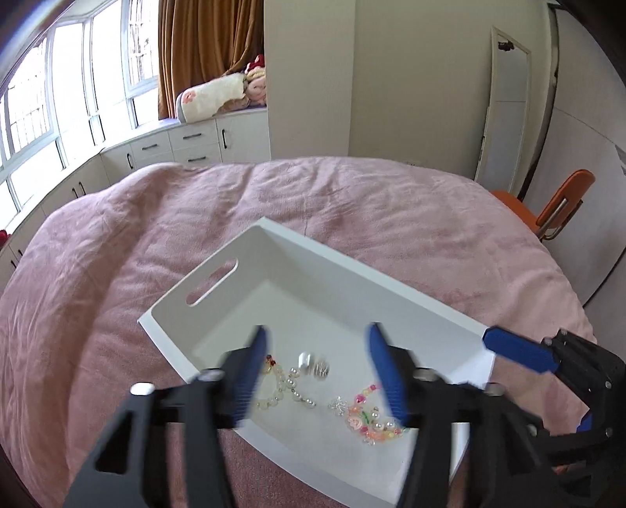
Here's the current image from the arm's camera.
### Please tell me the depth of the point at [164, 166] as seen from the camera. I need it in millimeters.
It's roughly 543 mm from the lens.

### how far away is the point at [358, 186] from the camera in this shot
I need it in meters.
Maybe 0.506 m.

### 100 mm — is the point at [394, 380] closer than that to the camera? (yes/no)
yes

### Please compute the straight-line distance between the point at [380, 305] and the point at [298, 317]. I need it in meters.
Looks like 0.115 m.

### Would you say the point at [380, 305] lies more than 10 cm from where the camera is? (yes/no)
yes

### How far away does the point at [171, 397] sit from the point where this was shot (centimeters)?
The camera is 6.7 cm from the point at [171, 397].

